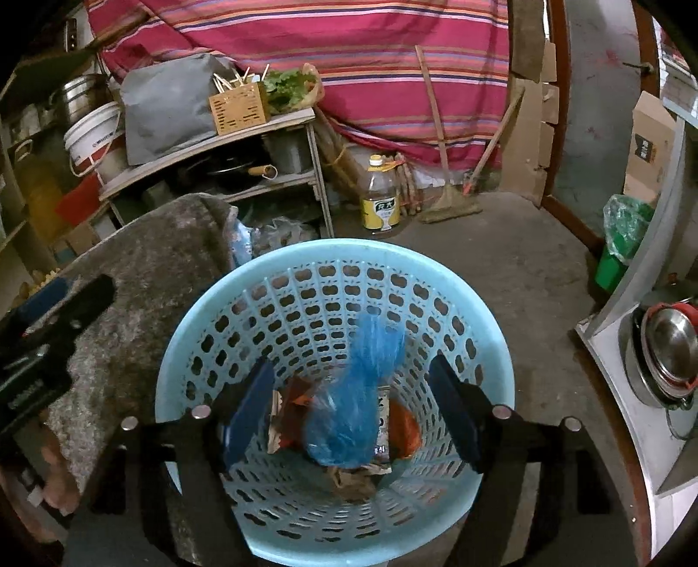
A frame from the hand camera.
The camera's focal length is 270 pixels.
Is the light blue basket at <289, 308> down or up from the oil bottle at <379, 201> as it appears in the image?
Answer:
down
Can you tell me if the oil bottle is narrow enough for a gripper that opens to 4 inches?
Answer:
No
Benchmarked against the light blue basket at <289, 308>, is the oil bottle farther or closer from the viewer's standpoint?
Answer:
farther
